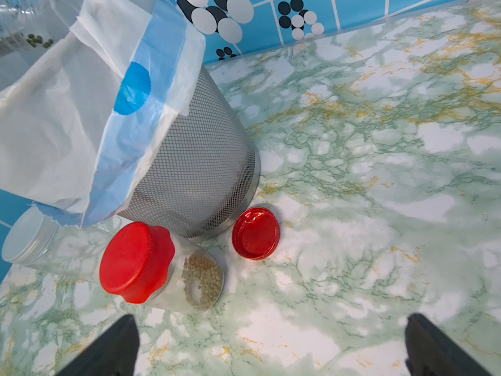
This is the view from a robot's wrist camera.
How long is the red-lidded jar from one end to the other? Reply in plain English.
The span of the red-lidded jar along its longest direction is 13.6 centimeters.

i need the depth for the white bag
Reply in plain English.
The z-distance from the camera to the white bag is 19.1 centimeters.

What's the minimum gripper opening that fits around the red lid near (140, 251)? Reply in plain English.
A gripper closing on the red lid near (140, 251) needs an opening of about 6.8 centimeters.

